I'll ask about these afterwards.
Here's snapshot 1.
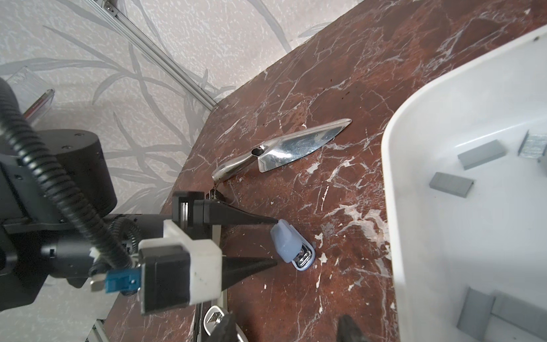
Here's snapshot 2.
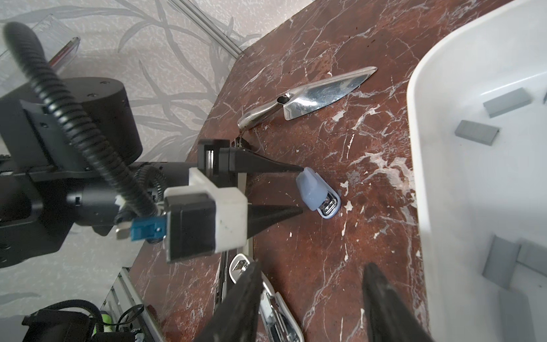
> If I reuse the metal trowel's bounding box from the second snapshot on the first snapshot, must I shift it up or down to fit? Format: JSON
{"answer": "down"}
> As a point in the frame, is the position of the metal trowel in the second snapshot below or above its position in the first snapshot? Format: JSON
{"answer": "above"}
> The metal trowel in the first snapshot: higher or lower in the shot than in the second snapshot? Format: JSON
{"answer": "lower"}
